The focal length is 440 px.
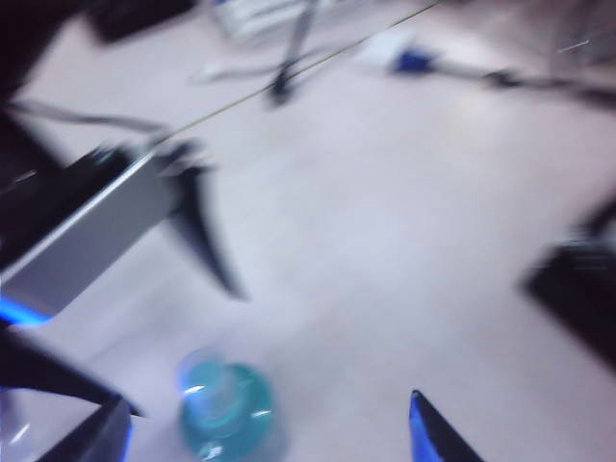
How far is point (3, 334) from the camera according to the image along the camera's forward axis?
18.6 cm

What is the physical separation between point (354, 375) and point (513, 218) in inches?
7.29

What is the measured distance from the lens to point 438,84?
0.464m

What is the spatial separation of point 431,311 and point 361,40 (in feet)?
1.146

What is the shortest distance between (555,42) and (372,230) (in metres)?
0.325

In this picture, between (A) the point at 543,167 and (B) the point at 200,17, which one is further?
(B) the point at 200,17

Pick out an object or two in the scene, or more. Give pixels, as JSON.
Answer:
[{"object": "sprayer", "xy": [226, 415]}]

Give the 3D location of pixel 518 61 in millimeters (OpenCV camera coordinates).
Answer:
(221, -182, 476)

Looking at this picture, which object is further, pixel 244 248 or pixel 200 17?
pixel 200 17

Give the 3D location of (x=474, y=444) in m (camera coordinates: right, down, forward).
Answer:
(0.097, 0.130, 0.266)

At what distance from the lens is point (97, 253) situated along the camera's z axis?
0.149 meters

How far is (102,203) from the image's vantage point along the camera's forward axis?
14.8 cm

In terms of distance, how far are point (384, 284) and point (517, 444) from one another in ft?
0.427

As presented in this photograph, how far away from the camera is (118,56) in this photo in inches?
21.20

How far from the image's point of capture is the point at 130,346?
0.317 m

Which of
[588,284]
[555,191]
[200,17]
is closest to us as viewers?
[588,284]

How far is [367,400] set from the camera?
284 mm

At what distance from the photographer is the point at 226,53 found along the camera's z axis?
0.526 m
